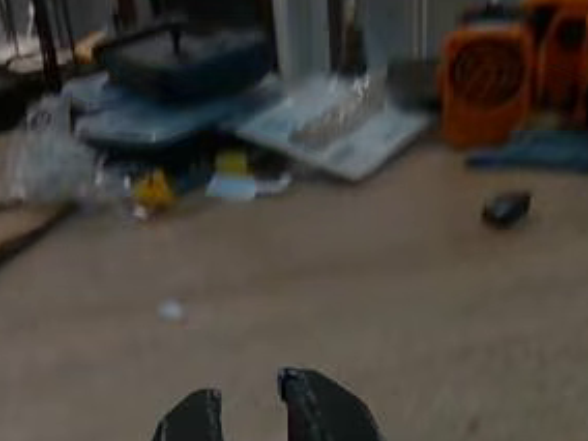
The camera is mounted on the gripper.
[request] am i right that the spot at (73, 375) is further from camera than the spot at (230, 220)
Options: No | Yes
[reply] No
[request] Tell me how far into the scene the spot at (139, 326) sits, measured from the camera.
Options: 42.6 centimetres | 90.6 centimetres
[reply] 42.6 centimetres
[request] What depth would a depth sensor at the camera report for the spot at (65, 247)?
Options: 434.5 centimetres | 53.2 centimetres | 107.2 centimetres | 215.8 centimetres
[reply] 53.2 centimetres
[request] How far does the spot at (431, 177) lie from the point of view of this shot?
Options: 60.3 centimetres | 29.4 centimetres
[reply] 60.3 centimetres
